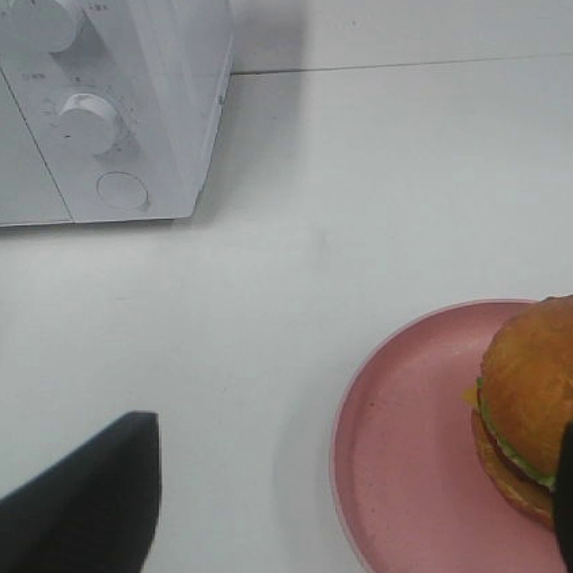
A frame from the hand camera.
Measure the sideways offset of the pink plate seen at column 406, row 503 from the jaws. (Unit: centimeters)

right by 3

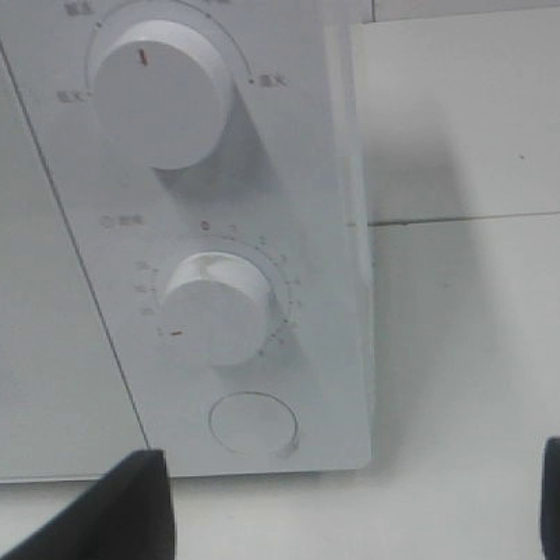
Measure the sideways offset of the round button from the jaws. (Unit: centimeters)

left by 3

